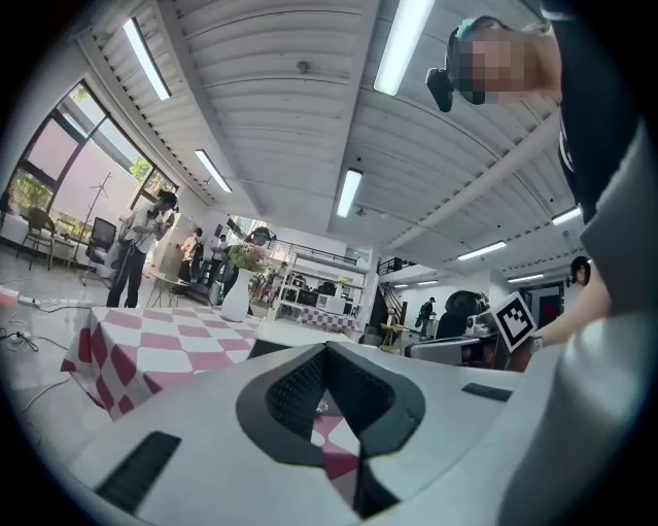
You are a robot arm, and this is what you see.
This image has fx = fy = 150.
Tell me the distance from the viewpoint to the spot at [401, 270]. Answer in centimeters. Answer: 549.2 centimeters
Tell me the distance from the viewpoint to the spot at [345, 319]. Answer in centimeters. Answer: 212.0 centimeters
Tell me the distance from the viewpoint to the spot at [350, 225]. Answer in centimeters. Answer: 399.3 centimeters
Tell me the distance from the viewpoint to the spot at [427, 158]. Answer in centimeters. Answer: 160.8 centimeters
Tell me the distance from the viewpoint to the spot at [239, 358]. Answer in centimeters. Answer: 28.2 centimeters
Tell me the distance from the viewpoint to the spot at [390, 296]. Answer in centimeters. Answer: 605.5 centimeters
